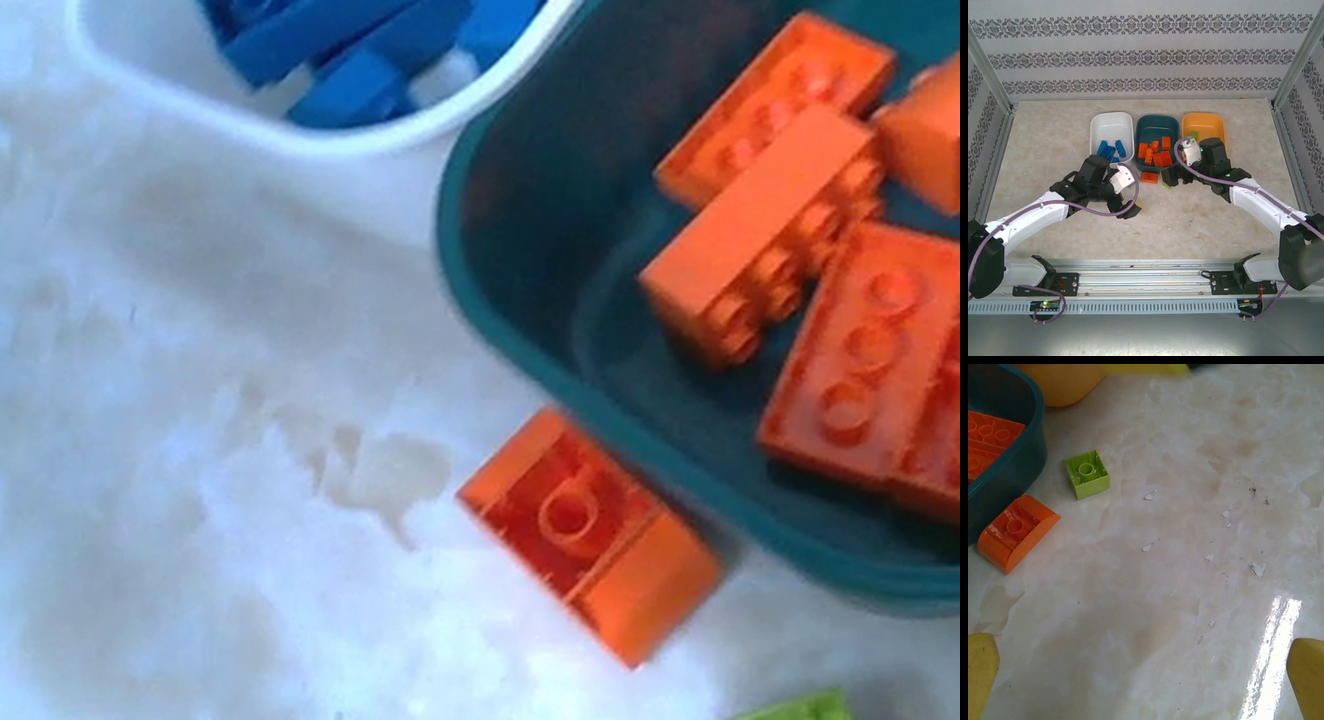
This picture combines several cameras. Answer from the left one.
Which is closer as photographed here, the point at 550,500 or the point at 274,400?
the point at 550,500

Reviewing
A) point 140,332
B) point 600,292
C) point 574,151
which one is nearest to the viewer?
point 574,151

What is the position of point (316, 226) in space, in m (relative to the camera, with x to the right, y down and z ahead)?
(-0.050, -0.041, 0.334)

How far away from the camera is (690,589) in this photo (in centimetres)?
23.1

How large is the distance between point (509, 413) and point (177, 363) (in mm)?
110

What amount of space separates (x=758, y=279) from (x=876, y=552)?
69 mm

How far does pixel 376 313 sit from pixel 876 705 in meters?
0.175

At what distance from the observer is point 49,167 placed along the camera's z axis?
390mm

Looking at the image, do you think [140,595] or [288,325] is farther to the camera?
[288,325]

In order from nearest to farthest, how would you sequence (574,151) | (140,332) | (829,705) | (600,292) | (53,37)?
(829,705) → (574,151) → (600,292) → (140,332) → (53,37)

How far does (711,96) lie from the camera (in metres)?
0.288

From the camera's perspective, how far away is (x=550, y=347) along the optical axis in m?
0.267

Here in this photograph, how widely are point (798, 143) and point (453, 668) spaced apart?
0.153 m

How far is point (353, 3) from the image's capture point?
0.316 m

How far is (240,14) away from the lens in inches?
12.57

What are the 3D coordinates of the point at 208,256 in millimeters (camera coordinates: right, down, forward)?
(-85, -33, 343)

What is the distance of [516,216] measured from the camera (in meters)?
0.252

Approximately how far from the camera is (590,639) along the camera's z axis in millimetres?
243

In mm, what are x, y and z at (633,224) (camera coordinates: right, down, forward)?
(42, -37, 283)

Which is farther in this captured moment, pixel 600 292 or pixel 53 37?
pixel 53 37

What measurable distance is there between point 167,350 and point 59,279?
57 mm

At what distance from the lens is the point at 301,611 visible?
0.274 meters

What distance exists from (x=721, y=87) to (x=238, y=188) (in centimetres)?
16.1
